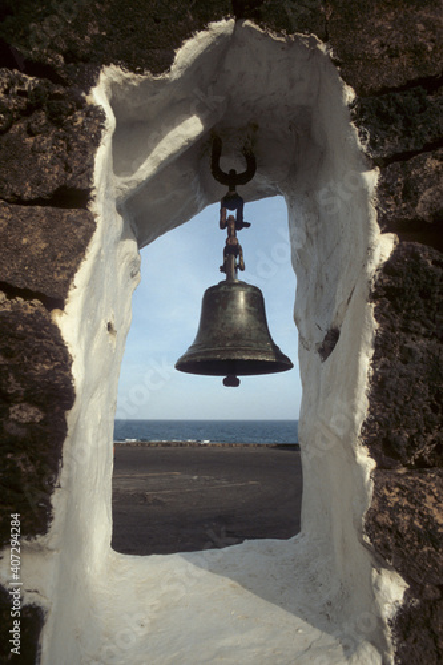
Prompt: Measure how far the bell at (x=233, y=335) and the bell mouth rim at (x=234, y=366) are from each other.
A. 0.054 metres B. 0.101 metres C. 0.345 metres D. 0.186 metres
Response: B

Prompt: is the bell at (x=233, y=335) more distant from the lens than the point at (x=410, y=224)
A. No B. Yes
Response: B

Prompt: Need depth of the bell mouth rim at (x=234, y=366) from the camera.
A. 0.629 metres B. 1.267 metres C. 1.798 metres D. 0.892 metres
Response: B

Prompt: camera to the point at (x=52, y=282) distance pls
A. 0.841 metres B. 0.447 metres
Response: A

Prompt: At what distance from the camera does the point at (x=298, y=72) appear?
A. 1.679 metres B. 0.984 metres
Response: B

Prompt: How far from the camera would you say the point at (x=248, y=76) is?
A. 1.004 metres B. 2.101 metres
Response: A

